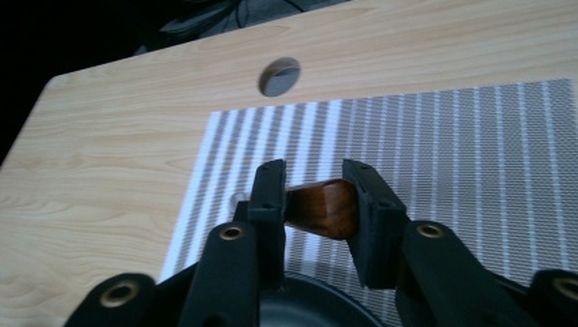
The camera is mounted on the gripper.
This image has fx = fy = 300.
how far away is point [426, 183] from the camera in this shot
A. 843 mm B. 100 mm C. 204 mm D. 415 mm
C
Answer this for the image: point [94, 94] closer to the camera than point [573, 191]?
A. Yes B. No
B
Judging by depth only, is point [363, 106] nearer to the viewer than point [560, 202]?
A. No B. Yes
A
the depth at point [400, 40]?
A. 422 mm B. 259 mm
B
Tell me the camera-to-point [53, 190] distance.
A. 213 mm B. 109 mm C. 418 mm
C
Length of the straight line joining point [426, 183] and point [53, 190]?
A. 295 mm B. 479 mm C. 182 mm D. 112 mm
B
